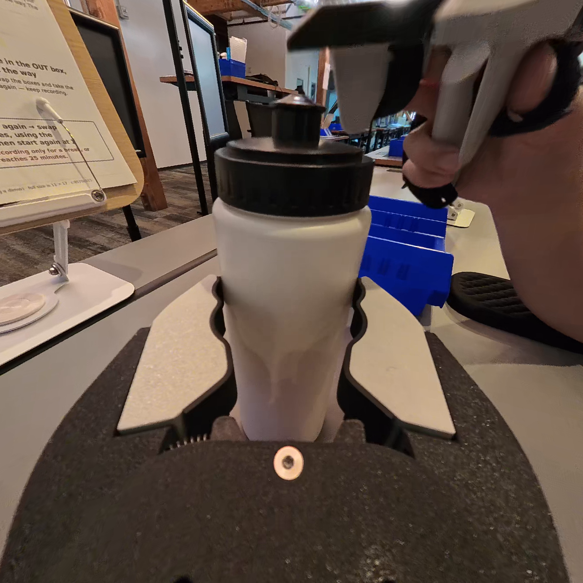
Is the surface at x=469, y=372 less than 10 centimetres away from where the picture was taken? No
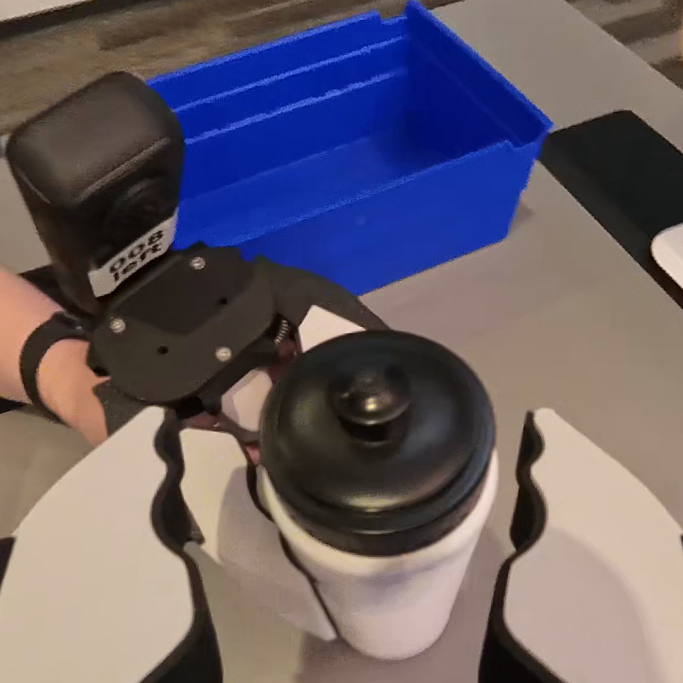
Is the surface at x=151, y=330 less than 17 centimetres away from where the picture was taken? No
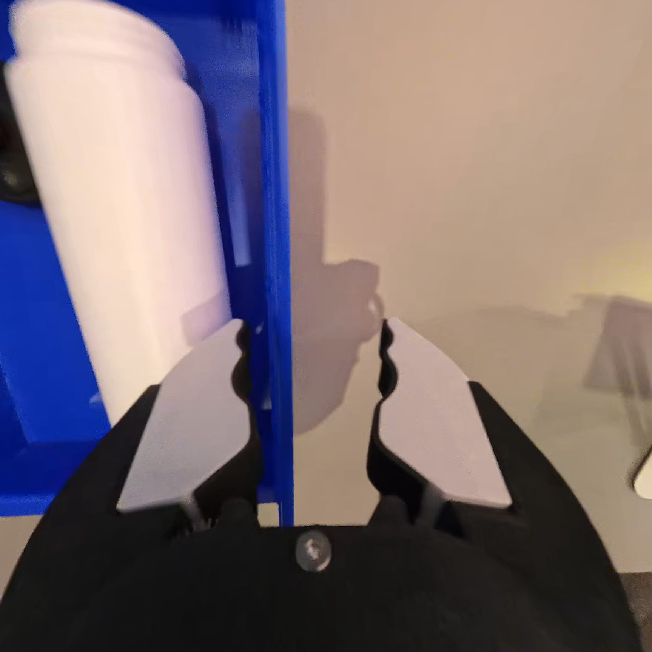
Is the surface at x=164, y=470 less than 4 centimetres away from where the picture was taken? No
